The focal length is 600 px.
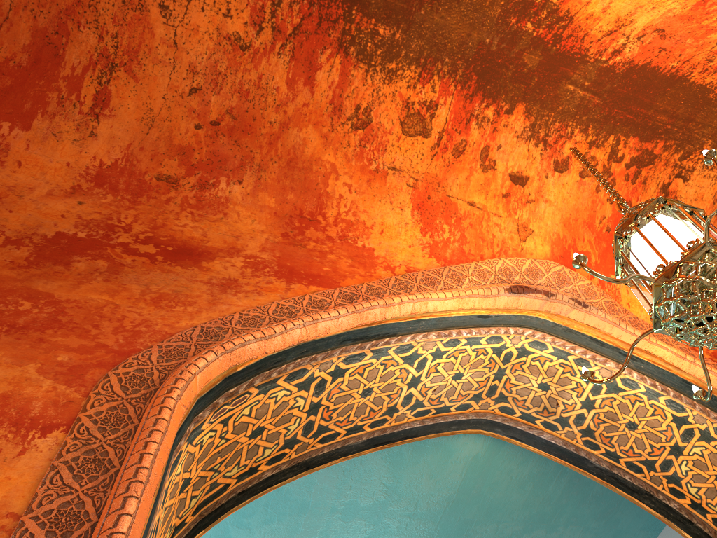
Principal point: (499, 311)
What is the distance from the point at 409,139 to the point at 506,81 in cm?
73

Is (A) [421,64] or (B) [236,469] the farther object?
(A) [421,64]

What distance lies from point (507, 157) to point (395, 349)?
160cm

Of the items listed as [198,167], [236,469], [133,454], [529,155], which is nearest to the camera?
[133,454]

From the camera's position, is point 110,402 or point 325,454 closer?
point 110,402

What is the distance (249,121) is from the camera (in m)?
3.55

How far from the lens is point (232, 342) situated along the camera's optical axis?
8.07ft

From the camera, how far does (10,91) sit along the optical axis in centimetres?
309

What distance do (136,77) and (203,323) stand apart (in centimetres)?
173

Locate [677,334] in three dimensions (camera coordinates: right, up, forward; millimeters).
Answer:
(727, -94, 2471)

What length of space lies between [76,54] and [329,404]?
2356mm

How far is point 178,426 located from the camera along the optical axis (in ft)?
7.14

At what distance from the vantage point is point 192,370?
2.25 metres

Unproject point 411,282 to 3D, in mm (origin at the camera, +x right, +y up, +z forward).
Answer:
(-537, 171, 3500)

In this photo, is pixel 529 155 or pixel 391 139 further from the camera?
pixel 529 155

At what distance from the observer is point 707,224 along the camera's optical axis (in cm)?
235

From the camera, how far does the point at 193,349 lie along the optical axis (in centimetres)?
243

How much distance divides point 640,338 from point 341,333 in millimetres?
1488

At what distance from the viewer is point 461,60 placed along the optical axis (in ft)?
12.4

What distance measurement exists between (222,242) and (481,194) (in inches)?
65.9

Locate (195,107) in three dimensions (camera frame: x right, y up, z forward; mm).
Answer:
(-1788, 1177, 3439)

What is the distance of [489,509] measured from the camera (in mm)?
5079

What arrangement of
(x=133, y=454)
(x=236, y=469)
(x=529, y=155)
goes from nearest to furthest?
(x=133, y=454), (x=236, y=469), (x=529, y=155)
